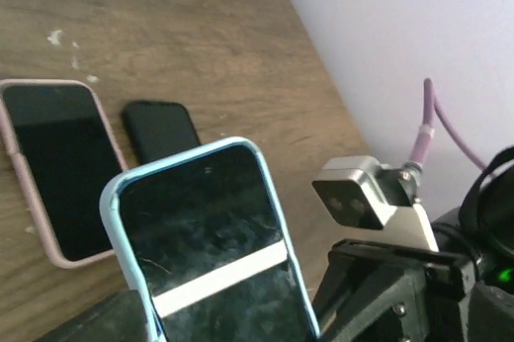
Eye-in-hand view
(1) width of the pink phone seen at (52, 168)? A rough figure will do. Write numbers in words.
Solution: Seventy-nine millimetres.
(2) Tell me how far into the scene the smaller black phone seen at (162, 130) sits, measured from the camera. A rough figure will do. Write numbers in words.
Solution: Three hundred eighty-four millimetres.
